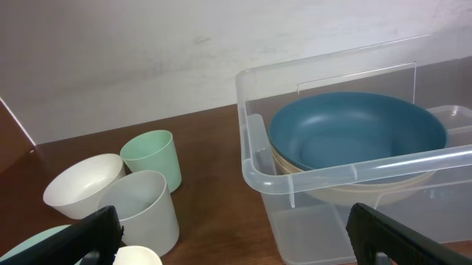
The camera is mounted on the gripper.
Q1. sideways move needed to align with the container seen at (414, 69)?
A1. right: 28.8 cm

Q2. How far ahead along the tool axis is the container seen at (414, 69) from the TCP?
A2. about 32.2 cm

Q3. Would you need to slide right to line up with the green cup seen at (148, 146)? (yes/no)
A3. no

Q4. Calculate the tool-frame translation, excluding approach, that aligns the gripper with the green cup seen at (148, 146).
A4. left: 13.9 cm, down: 11.3 cm

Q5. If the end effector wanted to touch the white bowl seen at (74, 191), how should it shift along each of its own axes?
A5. left: 27.2 cm, down: 19.2 cm, forward: 24.3 cm

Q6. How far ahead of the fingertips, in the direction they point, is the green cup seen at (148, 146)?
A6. about 25.8 cm

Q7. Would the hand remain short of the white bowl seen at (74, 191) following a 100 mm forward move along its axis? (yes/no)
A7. yes

